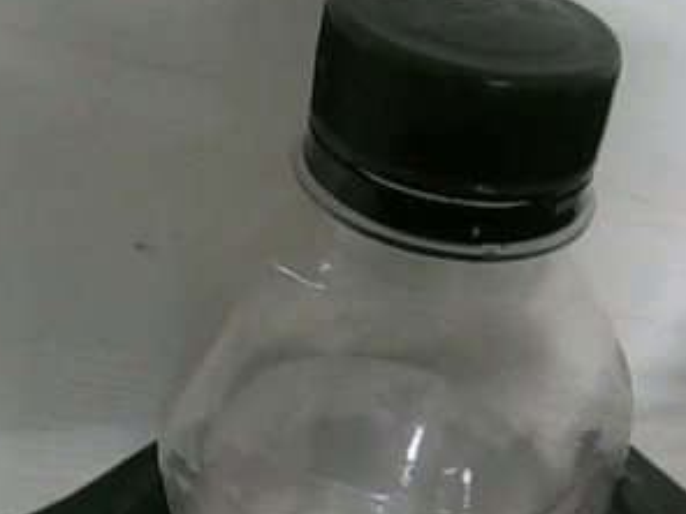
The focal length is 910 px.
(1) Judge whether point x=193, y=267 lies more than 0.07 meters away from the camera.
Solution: yes
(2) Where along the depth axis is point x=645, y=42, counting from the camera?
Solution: 11.8 centimeters.
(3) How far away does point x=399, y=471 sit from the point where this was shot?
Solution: It's about 9.9 centimeters away.
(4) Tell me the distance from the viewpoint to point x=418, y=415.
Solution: Point x=418, y=415 sits about 9.9 centimeters away.
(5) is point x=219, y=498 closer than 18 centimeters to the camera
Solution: yes
